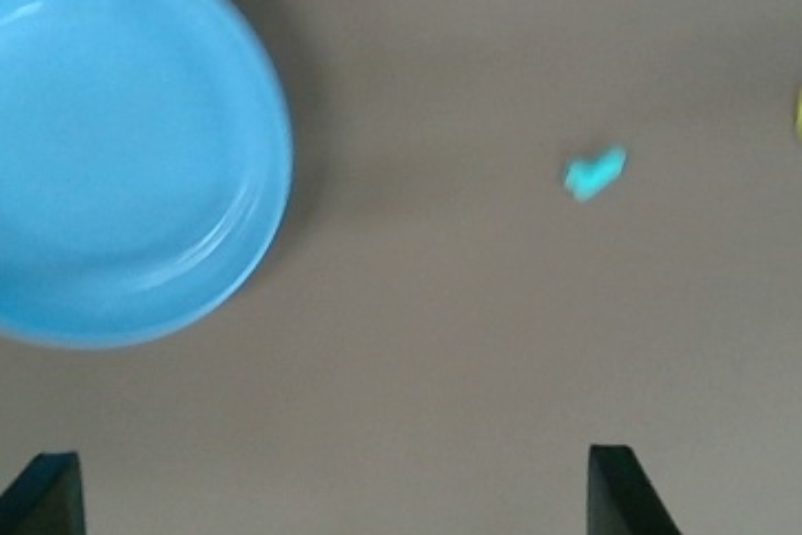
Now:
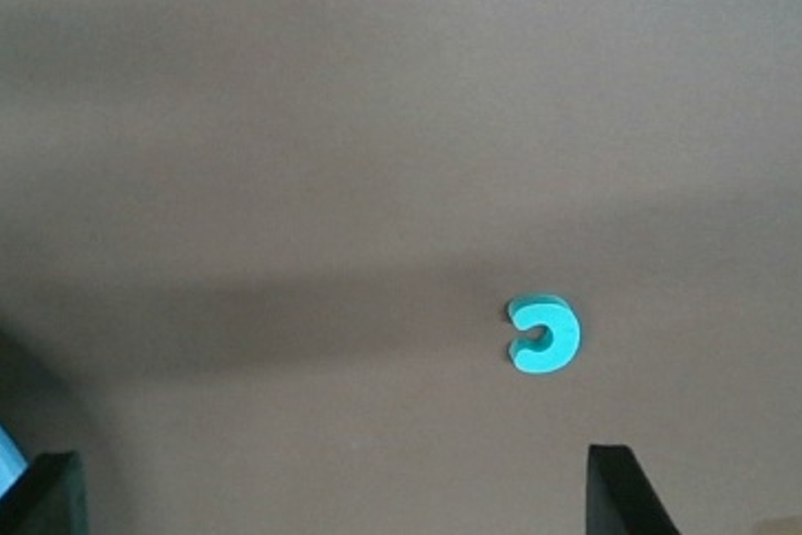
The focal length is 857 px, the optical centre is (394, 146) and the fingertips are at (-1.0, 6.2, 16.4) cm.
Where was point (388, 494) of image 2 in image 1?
[508, 65]
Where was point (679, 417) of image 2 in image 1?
out of view
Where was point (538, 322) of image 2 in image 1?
out of view
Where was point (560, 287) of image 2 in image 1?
out of view
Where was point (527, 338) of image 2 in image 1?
out of view
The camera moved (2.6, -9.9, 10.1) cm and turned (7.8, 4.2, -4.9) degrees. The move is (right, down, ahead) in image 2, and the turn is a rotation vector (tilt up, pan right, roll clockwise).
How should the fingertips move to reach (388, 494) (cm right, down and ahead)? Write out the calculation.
In image 1: (508, 65)
Lens distortion: small
With the camera's turn undone = (508, 65) rotated by (-7.8, -4.2, 4.9) degrees = (446, 189)
Disparity in y = 189 - 494 = -305 px
Pixels from centre = 189 - 146 = 43 px
Depth = (focal length × move down - pixels from centre × move ahead) / disparity = (857 × (-9.9) - 43 × 10.1) / (-305) = (-8484.3 - 434.3) / (-305) = -8918.6 / (-305) = 29.2 cm
Right of the camera = (x - centre x) × depth / focal length = (388 - 394) × 29.2 / 857 = -0.2 cm
Down from the camera = (y - centre y) × depth / focal length = (494 - 146) × 29.2 / 857 = 11.9 cm
From the fingertips = (right, down, depth) - fingertips = (-0.2, 11.9, 29.2) - (-1.0, 6.2, 16.4) = (0.8, 5.7, 12.8) cm
Would the fingertips close on that exact spot? no
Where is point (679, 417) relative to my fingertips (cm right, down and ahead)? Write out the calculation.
In image 1: out of view, so can't triangulate
Depth ≈ 29.0 cm
Right of the camera = (x - centre x) × depth / focal length = (679 - 394) × 29.0 / 857 = 9.6 cm
Down from the camera = (y - centre y) × depth / focal length = (417 - 146) × 29.0 / 857 = 9.2 cm
From the fingertips = (right, down, depth) - fingertips = (9.6, 9.2, 29.0) - (-1.0, 6.2, 16.4) = (10.6, 3.0, 12.6) cm
Would the fingertips close on that exact spot? no
